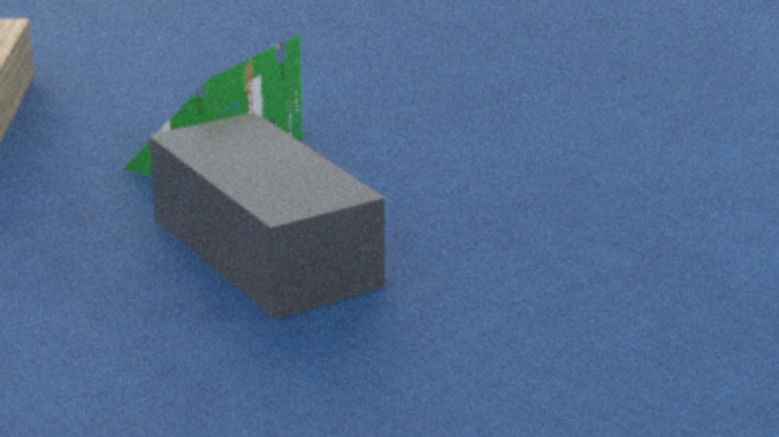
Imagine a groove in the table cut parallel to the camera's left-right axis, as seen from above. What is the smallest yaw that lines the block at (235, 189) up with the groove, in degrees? 58 degrees
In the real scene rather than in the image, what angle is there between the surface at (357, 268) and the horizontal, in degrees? 90 degrees
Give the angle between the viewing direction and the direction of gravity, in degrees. 65 degrees
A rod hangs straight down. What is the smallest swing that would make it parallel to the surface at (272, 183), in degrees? 90 degrees
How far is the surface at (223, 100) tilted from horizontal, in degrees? 90 degrees
